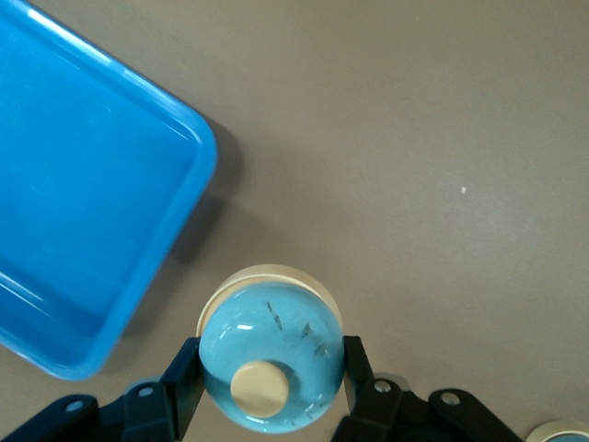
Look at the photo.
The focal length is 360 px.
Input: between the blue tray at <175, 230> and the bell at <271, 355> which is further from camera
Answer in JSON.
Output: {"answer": "blue tray"}
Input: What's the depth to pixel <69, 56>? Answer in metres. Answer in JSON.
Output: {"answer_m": 0.294}
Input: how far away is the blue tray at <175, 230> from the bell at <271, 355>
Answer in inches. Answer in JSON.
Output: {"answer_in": 7.2}
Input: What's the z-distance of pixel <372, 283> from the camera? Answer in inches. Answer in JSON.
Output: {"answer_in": 11.9}
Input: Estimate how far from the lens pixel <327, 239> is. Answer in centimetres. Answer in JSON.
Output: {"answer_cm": 30.1}
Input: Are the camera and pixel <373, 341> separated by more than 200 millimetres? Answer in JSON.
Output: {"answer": true}
